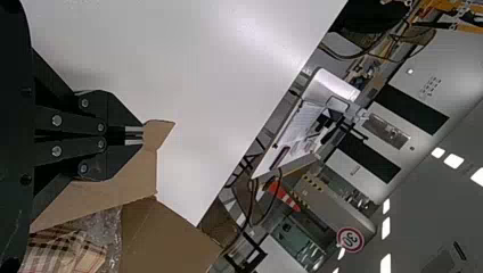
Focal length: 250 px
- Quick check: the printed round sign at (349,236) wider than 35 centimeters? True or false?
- true
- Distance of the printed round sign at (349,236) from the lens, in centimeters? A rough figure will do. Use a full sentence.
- In this image, the depth of the printed round sign at (349,236) is roughly 441 centimeters.
